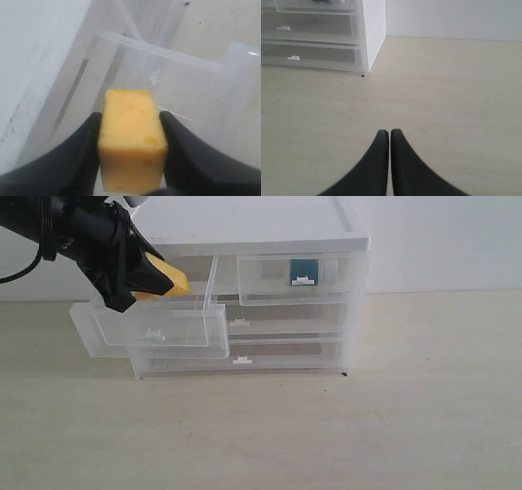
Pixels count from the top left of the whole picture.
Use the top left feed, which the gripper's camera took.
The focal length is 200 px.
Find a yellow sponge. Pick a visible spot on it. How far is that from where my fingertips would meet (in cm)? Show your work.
Where the fingertips would meet: pixel (132, 142), depth ~ 12.0 cm
Yellow sponge: pixel (131, 138), depth ~ 9.2 cm
Forward = object depth - fingertip depth = 9.2 - 12.0 = -2.8 cm
Right of the fingertips ~ -0.1 cm
Down from the fingertips ~ -0.9 cm
Distance = sqrt(forward**2 + right**2 + down**2) = sqrt((-2.8)**2 + (-0.1)**2 + (-0.9)**2) = 2.9 cm
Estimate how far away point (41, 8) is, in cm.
17.2
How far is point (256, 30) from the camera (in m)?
0.337
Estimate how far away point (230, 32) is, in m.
0.350
